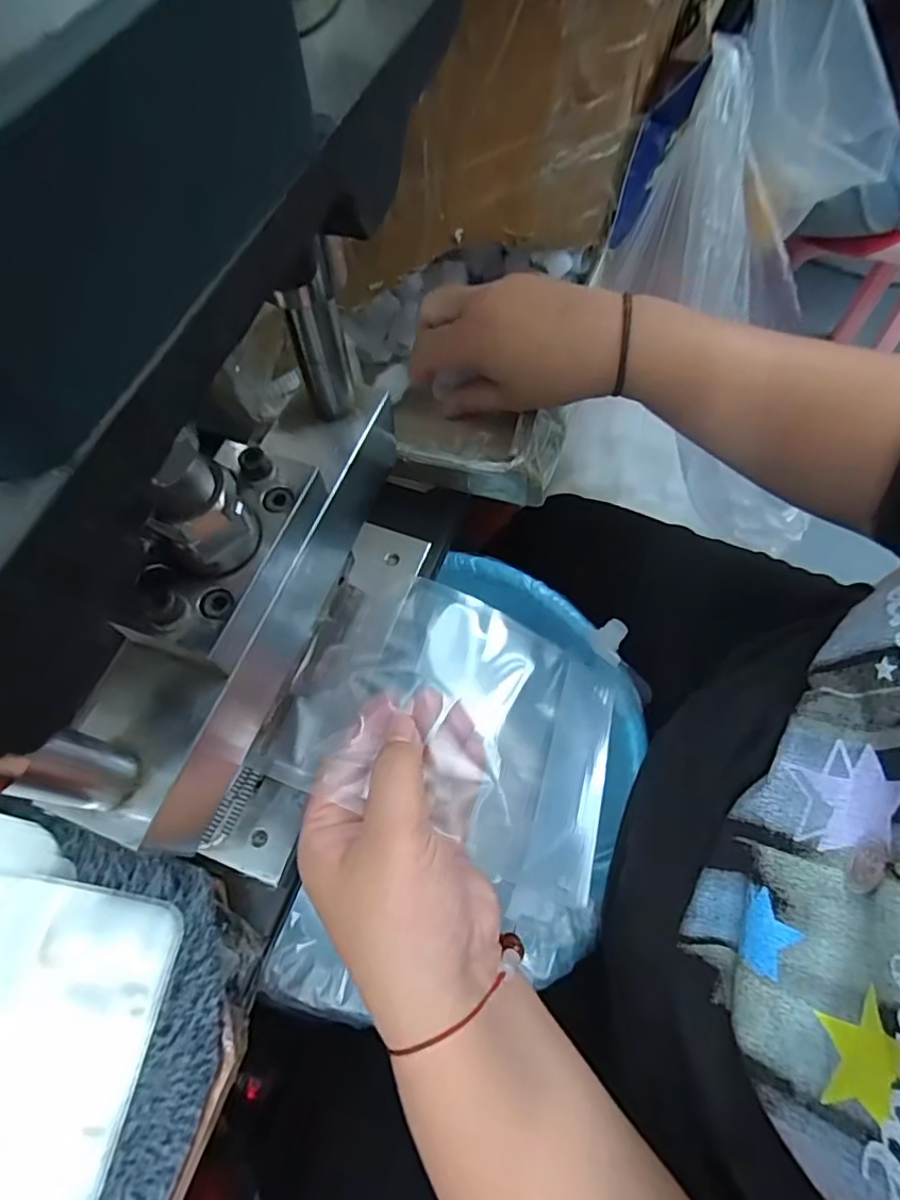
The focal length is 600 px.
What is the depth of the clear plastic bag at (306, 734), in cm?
30.9
